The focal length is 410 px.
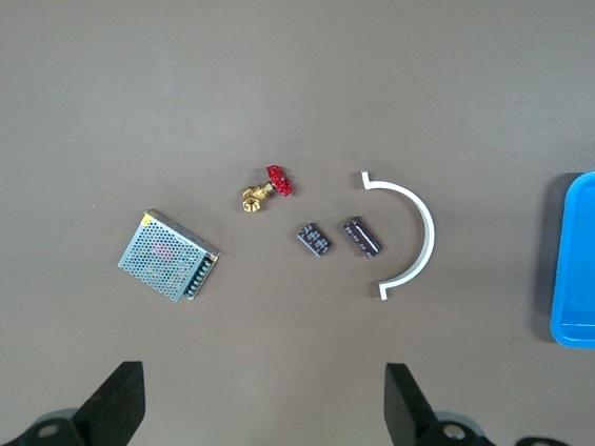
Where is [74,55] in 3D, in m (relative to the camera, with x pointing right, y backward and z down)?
(-0.342, -0.619, -0.257)

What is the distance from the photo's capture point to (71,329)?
690 millimetres

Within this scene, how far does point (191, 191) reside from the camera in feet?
2.105

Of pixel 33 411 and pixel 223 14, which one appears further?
pixel 33 411

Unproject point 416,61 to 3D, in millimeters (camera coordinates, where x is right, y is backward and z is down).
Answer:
(171, -593, -233)

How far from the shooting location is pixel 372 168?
62.1 centimetres

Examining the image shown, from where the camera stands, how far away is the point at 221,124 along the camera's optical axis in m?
0.623

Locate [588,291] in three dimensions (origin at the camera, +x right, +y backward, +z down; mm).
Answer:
(447, -628, 106)

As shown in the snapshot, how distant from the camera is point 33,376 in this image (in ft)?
2.325

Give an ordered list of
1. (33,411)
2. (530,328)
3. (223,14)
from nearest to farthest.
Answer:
1. (223,14)
2. (530,328)
3. (33,411)

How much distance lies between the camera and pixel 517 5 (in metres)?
0.575

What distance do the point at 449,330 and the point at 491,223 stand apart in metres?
0.182

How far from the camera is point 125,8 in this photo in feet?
1.985

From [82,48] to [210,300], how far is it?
43.7 centimetres

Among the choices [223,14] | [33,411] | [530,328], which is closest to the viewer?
[223,14]

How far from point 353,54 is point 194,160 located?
0.285 metres

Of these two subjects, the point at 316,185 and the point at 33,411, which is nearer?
the point at 316,185

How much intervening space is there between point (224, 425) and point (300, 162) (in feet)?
1.551

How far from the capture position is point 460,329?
2.137ft

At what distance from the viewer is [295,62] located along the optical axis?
0.603 meters

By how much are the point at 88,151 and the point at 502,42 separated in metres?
0.640

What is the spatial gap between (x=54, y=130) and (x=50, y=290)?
268 mm
